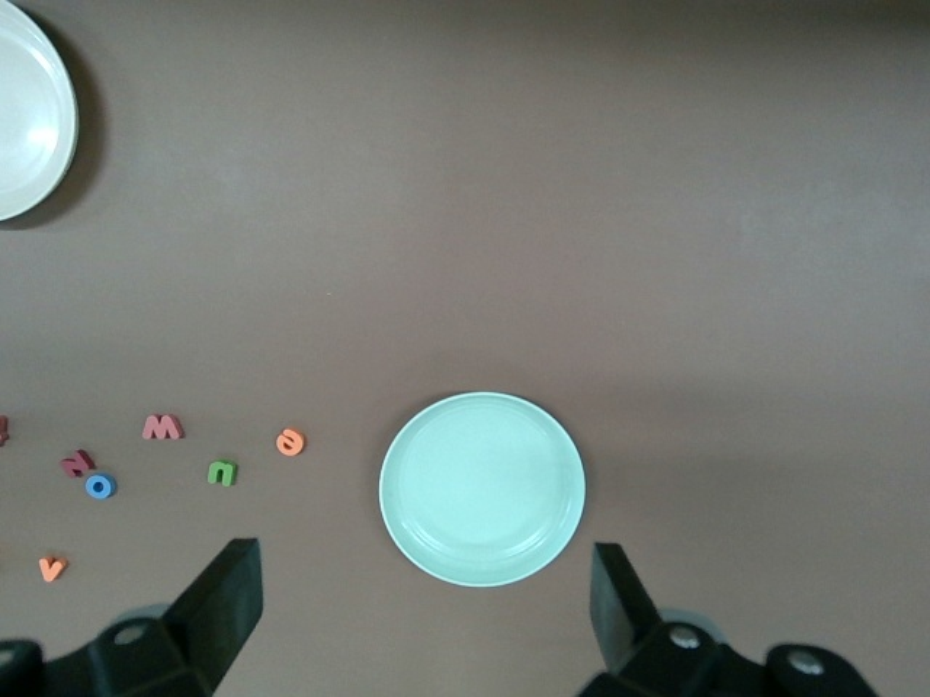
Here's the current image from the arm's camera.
How much more must the gripper move forward for its fingers to be level with the green plate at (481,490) (cm)?
39
Is the green plate located at the right of the gripper, in this picture?
Yes
